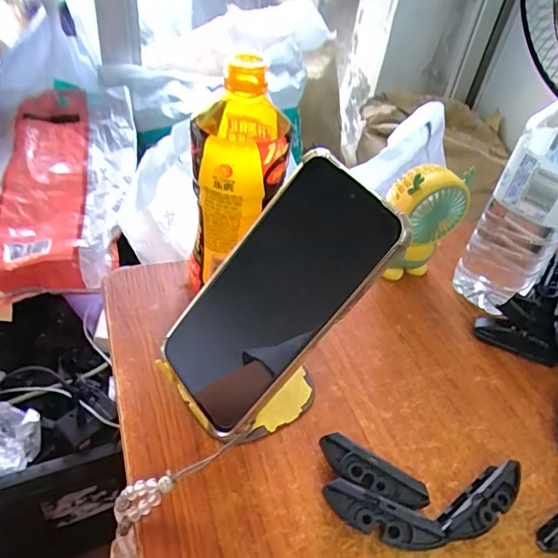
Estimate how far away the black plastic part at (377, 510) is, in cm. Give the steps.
Edges: (322, 488), (444, 543)
Physical span: about 7.8 cm
Span in pixels = sqrt((444 - 322)^2 + (543 - 488)^2) = 134 px
Focal length: about 480 px
Depth = focal length * physical span / span in pixels = 480 * 7.8 / 134 = 27.9 cm
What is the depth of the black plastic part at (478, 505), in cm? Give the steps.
Edges: (520, 465), (447, 539)
Physical span: about 6.4 cm
Span in pixels = sqrt((520 - 447)^2 + (539 - 465)^2) = 104 px
Depth = focal length * physical span / span in pixels = 480 * 6.4 / 104 = 29.5 cm
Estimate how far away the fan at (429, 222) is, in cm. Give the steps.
Edges: (422, 164), (422, 275)
Physical span: about 9.9 cm
Span in pixels = 275 - 164 = 111 px
Depth = focal length * physical span / span in pixels = 480 * 9.9 / 111 = 42.8 cm
